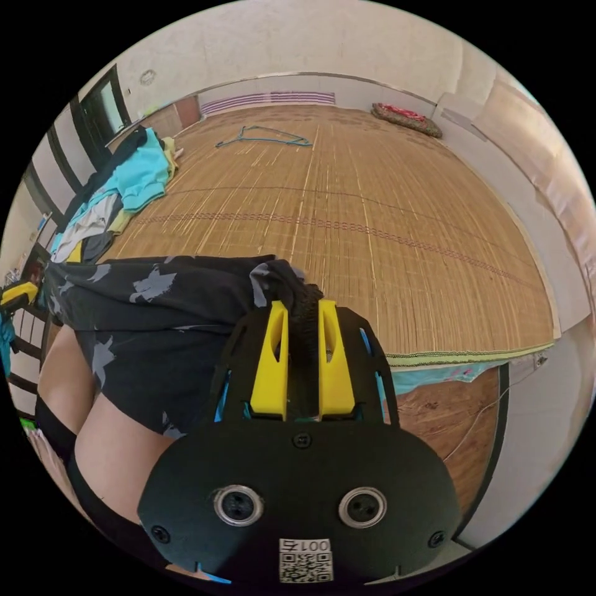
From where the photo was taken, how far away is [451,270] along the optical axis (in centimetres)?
21.0

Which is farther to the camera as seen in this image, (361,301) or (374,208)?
(374,208)

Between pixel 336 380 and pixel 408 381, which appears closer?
pixel 336 380

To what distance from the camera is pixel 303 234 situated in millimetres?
220

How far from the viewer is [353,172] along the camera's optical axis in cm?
30.6

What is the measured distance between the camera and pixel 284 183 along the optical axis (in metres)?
0.276

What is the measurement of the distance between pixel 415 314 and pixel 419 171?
493 mm

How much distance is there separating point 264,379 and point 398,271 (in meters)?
0.208

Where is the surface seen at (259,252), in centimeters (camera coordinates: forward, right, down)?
(20.6, -5.0, -6.1)

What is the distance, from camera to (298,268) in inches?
7.99

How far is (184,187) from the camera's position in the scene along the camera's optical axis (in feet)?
0.930

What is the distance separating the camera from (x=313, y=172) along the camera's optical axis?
29.8cm

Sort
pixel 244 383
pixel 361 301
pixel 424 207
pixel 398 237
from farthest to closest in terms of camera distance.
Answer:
pixel 424 207 > pixel 398 237 > pixel 361 301 > pixel 244 383

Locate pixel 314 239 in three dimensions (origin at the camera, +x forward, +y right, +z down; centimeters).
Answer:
(21.7, 1.8, -8.2)

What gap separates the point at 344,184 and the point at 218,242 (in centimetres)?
24.9

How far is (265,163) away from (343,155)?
8.05 inches

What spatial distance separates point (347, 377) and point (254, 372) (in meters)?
0.040

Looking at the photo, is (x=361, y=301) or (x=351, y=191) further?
(x=351, y=191)

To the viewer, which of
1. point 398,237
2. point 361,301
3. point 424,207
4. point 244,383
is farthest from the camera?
point 424,207

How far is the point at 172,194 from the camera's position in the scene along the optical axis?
27.7 centimetres

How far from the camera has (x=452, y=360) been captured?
0.521 ft

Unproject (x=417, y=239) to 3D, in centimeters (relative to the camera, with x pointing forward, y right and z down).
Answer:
(23.0, 18.5, -9.9)

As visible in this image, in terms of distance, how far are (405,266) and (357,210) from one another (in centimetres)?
11.8
